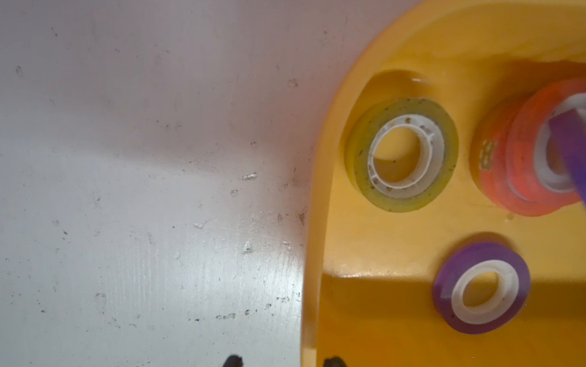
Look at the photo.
The surface at (x=331, y=3) and the surface at (x=497, y=362): which one is nearer to the camera? -> The surface at (x=331, y=3).
The surface at (x=122, y=352): more than 10 inches from the lens or not? (yes/no) -> No.
Compute the depth of the surface at (x=237, y=192) in camera coordinates. -> 6.0 inches.
How distant is the surface at (x=237, y=192) from the surface at (x=497, y=362)? -> 6.7 inches.
What depth does the camera see the surface at (x=526, y=255) at? -> 6.9 inches.
Along the viewing direction, how far away is the surface at (x=53, y=165)? -> 5.6 inches.
How much distance separates the camera from the surface at (x=365, y=130)? -> 5.4 inches.
I'd like to know the distance between the surface at (x=53, y=165) and the surface at (x=365, y=130). -> 6.1 inches.
